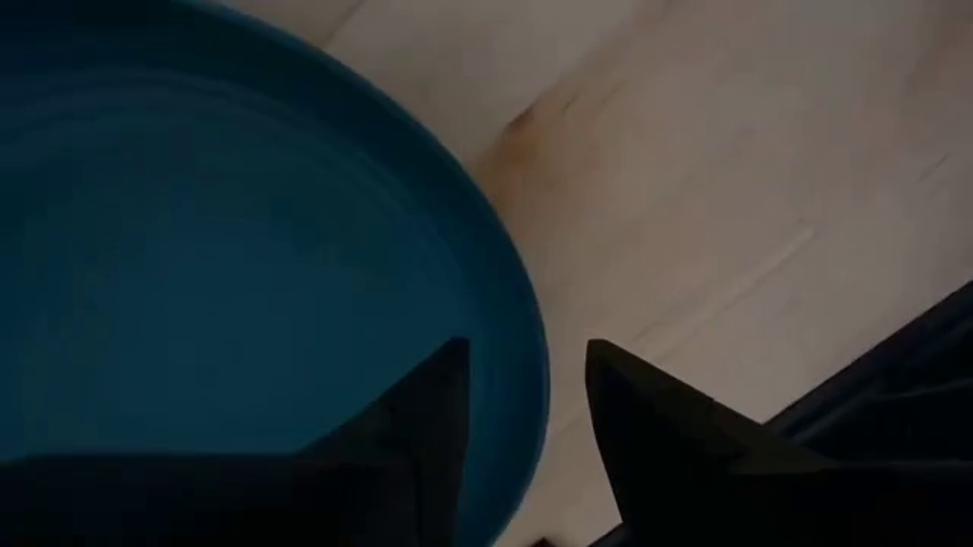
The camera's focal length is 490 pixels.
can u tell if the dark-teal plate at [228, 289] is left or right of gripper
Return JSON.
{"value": "left"}

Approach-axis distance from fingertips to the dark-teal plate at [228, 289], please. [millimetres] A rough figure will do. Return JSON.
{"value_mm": 33}

